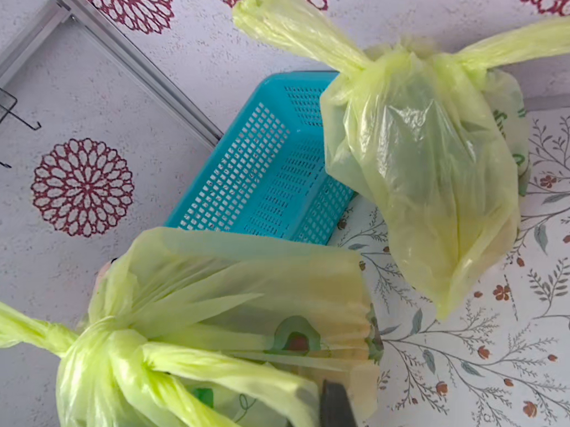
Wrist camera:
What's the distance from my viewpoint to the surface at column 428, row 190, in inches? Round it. 11
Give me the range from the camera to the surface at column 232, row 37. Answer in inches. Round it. 24
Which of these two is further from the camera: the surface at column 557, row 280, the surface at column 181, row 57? surface at column 181, row 57
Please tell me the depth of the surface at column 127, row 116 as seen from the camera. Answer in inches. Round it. 30
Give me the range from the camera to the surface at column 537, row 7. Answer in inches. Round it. 15
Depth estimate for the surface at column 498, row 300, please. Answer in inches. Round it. 15
